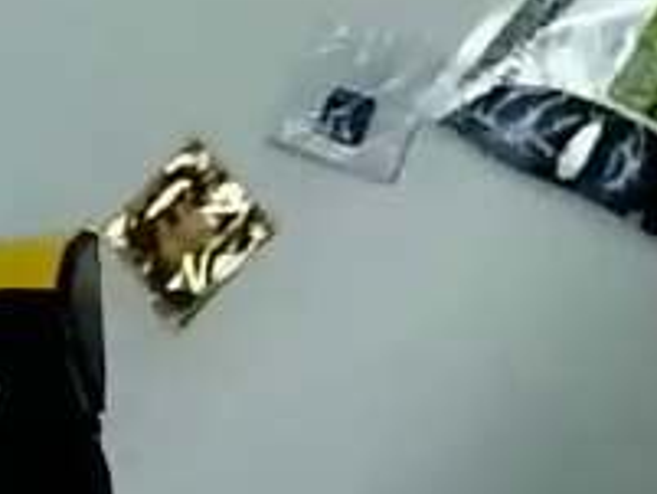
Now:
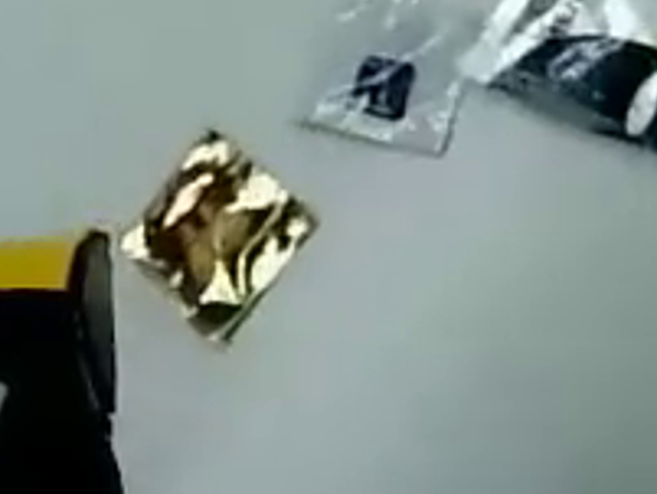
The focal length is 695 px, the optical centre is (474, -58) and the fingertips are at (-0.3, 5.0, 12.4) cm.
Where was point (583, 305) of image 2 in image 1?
[503, 329]
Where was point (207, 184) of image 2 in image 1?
[185, 187]
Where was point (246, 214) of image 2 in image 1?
[215, 217]
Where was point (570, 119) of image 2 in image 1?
[510, 160]
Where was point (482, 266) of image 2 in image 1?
[416, 283]
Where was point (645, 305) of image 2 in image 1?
[560, 335]
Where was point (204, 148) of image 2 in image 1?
[186, 155]
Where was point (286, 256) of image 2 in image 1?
[244, 255]
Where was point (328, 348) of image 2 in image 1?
[283, 344]
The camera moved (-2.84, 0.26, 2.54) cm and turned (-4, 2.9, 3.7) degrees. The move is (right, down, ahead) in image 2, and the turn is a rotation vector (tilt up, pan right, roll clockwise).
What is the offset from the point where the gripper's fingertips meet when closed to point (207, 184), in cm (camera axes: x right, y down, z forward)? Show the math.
In image 1: (185, 187)
Lens distortion: too large to triangulate
Estimated depth ≈ 23.8 cm
Right of the camera ≈ -10.1 cm
Down from the camera ≈ 9.2 cm
Offset = (right, down, depth) - fingertips = (-10.1, 9.2, 23.8) - (-0.3, 5.0, 12.4) = (-9.8, 4.2, 11.4) cm
Is that point where the fingertips would close? no
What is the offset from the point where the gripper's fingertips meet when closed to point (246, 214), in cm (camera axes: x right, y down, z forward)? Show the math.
In image 1: (215, 217)
Lens distortion: too large to triangulate
Estimated depth ≈ 22.8 cm
Right of the camera ≈ -8.2 cm
Down from the camera ≈ 9.8 cm
Offset = (right, down, depth) - fingertips = (-8.2, 9.8, 22.8) - (-0.3, 5.0, 12.4) = (-7.9, 4.8, 10.4) cm
Is that point where the fingertips would close? no
